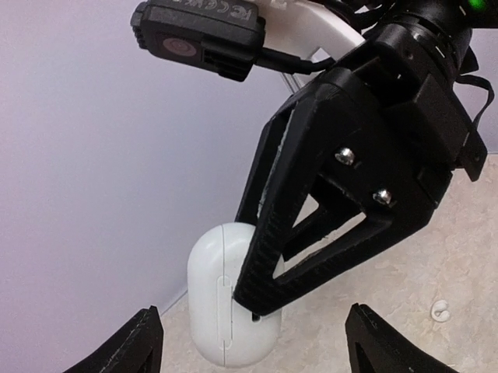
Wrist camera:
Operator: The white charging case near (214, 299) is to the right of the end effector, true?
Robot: no
